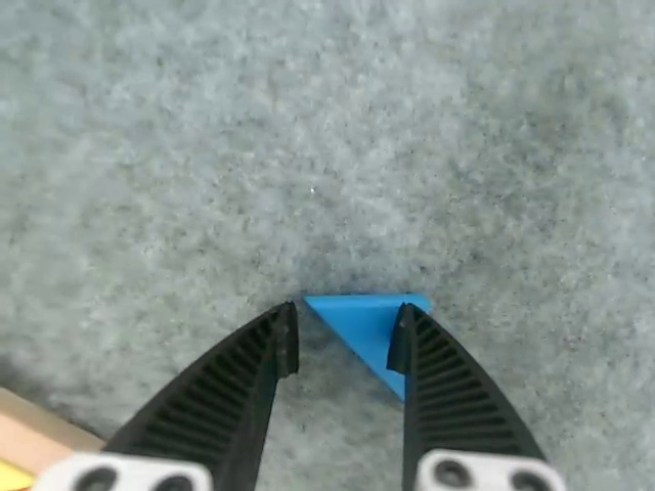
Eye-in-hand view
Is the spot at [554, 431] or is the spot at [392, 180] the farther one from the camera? The spot at [554, 431]
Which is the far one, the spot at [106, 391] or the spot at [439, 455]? The spot at [106, 391]
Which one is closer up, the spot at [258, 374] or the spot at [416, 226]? The spot at [258, 374]
